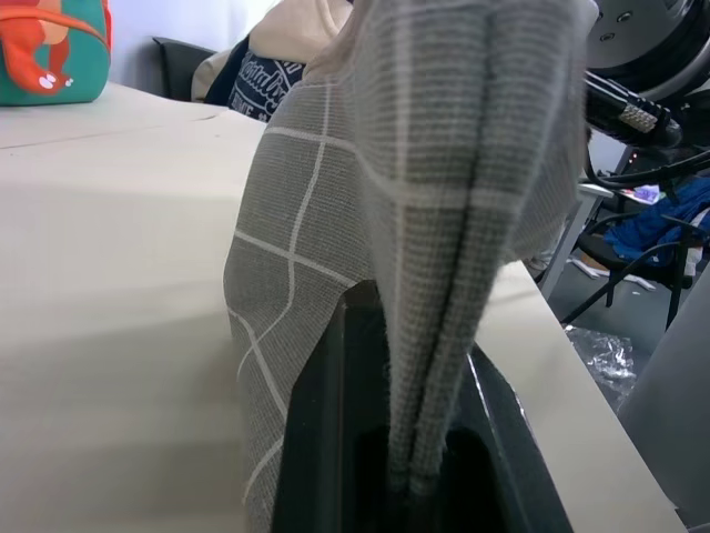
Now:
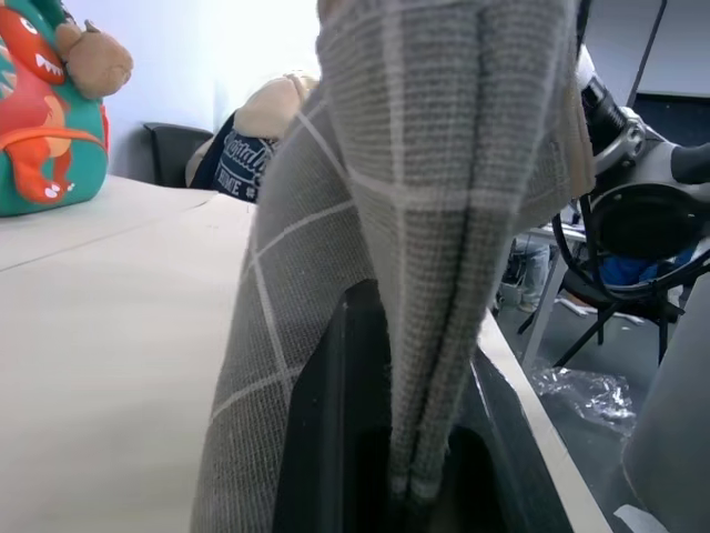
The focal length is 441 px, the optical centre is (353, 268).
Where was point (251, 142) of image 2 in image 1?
[266, 64]
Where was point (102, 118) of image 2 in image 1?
[104, 10]
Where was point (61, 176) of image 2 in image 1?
[58, 67]
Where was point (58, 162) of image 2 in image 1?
[54, 51]
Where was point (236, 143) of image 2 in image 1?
[251, 65]
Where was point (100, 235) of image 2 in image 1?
[99, 134]
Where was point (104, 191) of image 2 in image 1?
[108, 95]
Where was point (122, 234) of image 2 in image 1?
[123, 135]
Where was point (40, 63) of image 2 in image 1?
out of view
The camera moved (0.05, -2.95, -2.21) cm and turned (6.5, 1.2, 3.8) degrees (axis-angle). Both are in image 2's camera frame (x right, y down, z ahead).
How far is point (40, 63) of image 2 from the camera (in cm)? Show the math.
Same point in image 1: out of view, so can't triangulate
Depth ~ 45.0 cm
